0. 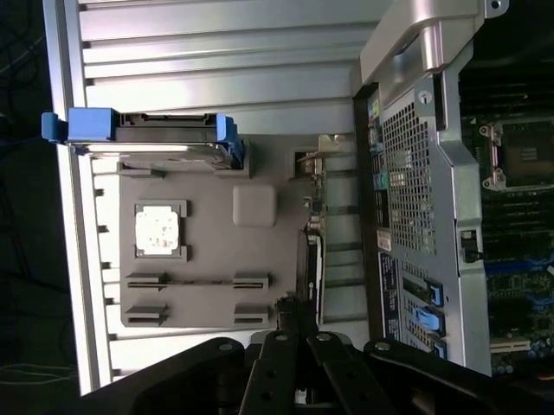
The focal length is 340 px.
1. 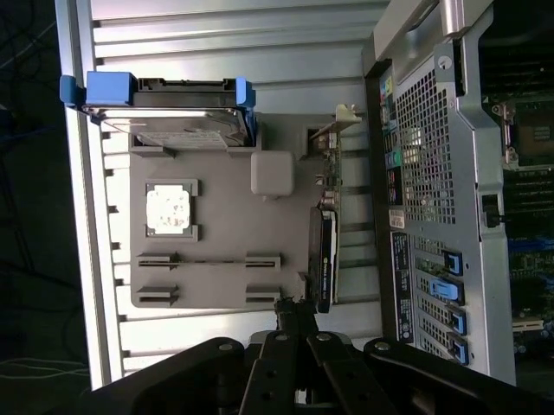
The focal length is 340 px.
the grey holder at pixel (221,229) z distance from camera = 14.3 in
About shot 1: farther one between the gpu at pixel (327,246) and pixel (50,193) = pixel (50,193)
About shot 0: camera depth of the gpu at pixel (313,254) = 11.5 in
